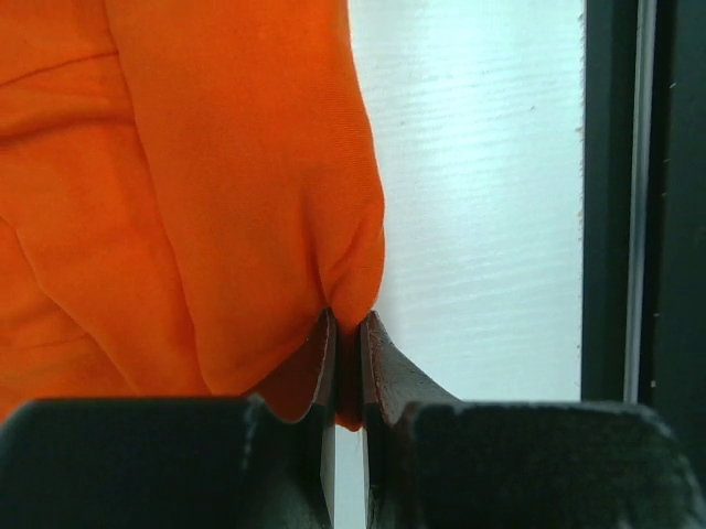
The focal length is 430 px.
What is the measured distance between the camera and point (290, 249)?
0.150 m

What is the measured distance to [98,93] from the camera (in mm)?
150

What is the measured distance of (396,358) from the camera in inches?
4.01

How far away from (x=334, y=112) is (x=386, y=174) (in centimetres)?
4.6

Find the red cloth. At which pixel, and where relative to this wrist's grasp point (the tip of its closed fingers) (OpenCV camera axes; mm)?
[199,198], offset (-52, -42, 0)

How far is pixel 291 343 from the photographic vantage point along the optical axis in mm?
157

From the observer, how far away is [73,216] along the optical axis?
0.156m

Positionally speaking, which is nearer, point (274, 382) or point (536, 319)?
point (274, 382)

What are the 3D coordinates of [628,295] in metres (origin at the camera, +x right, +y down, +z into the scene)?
(0.132, 0.011, 0.209)

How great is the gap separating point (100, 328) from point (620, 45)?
240 mm

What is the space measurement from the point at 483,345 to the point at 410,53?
130mm

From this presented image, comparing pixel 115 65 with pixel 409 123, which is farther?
pixel 409 123

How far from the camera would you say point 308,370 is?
94mm

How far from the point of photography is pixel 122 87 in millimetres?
149

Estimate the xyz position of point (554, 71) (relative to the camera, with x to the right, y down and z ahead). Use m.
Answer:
(0.083, -0.084, 0.180)

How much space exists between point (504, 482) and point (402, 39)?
6.94 inches

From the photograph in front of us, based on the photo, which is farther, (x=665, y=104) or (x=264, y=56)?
(x=665, y=104)

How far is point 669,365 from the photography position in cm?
21.4
